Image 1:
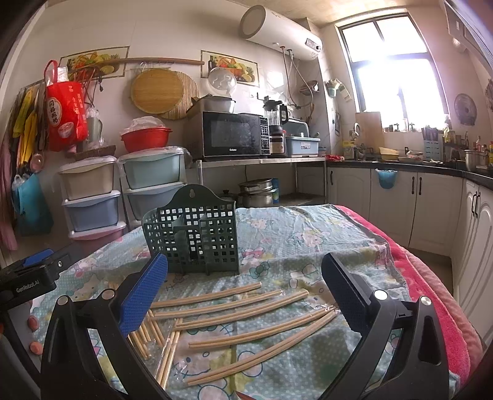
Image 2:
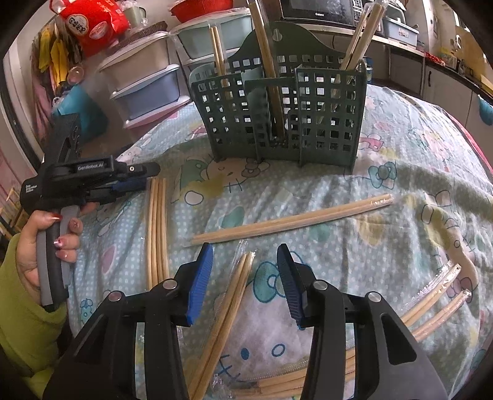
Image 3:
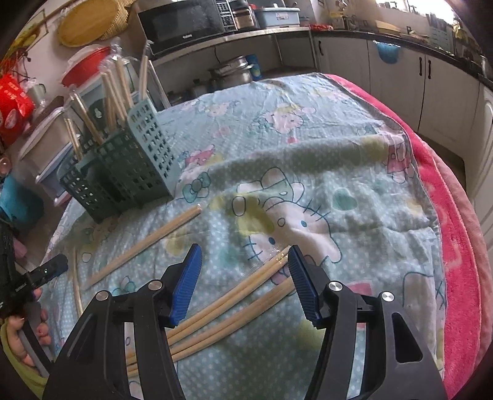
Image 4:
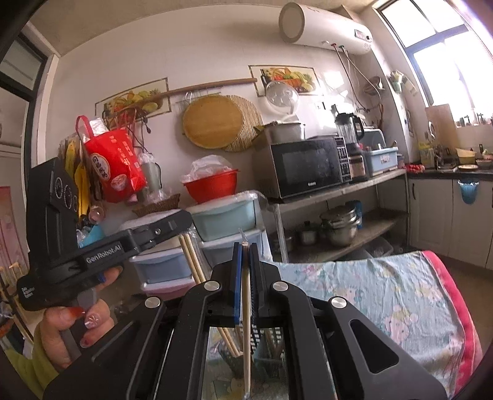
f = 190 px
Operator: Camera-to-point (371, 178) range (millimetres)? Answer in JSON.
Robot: {"result_mm": 972}
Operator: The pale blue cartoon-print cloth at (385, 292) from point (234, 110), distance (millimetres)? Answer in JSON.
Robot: {"result_mm": 1197}
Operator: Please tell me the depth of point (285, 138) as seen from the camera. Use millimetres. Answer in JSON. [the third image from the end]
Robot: {"result_mm": 190}
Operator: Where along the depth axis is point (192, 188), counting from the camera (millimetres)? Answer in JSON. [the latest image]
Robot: {"result_mm": 878}
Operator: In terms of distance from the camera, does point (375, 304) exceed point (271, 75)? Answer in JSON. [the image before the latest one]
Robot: {"result": false}
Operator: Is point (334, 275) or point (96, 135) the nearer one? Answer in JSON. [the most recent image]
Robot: {"result": "point (334, 275)"}
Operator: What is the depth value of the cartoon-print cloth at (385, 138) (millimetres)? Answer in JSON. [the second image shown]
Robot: {"result_mm": 208}
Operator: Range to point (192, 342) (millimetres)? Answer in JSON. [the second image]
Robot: {"result_mm": 103}
